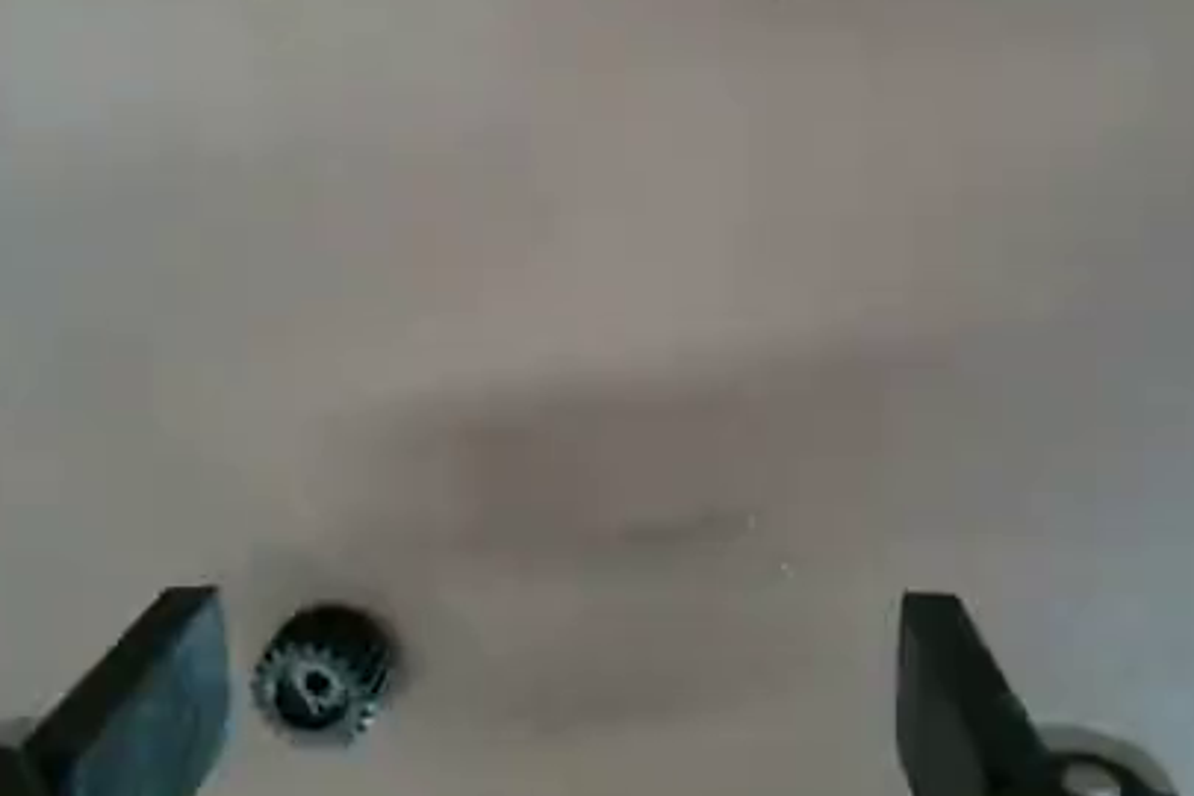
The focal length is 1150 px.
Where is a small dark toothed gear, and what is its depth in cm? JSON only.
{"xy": [319, 685], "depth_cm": 19.7}
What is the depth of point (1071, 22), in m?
0.169
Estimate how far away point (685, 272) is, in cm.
18.1
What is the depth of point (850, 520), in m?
0.189
